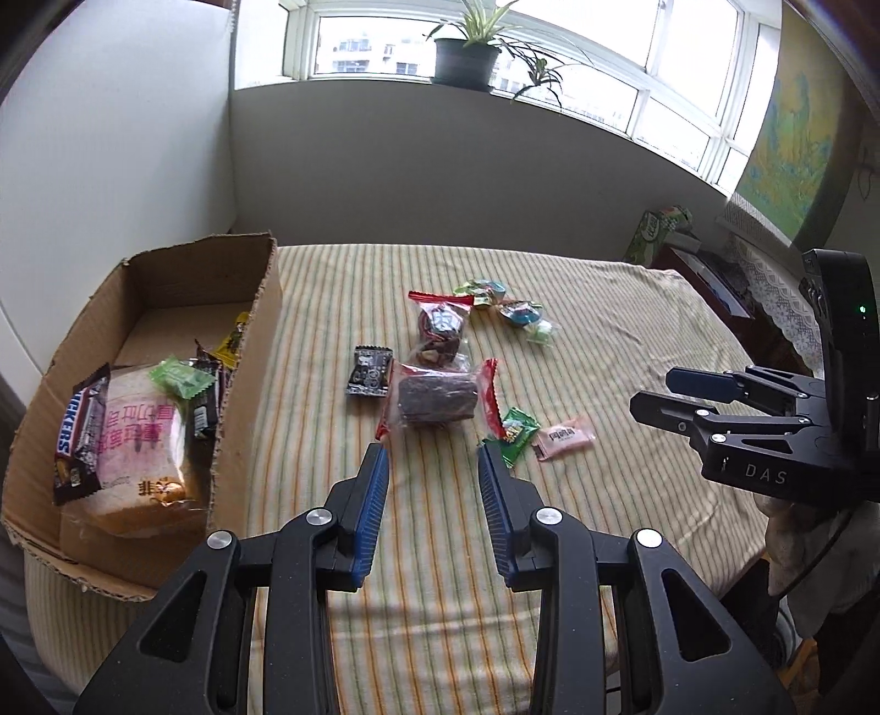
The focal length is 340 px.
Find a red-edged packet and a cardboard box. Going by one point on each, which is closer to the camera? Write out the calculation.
Red-edged packet: pixel (423, 395), depth ~ 19.5 cm
Cardboard box: pixel (163, 298), depth ~ 24.0 cm
Comparison: 19.5 < 24.0
Answer: red-edged packet
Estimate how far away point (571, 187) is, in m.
0.739
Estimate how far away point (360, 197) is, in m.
0.689
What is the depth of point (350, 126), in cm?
56.1
